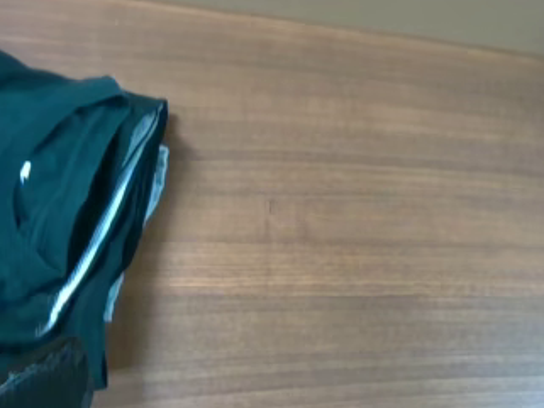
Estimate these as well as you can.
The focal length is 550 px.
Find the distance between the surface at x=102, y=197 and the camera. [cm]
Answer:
Approximately 44.0 cm
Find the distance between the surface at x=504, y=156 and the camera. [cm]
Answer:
Approximately 62.3 cm
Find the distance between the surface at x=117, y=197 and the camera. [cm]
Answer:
Approximately 44.7 cm
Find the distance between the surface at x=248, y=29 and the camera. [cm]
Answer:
Approximately 67.8 cm
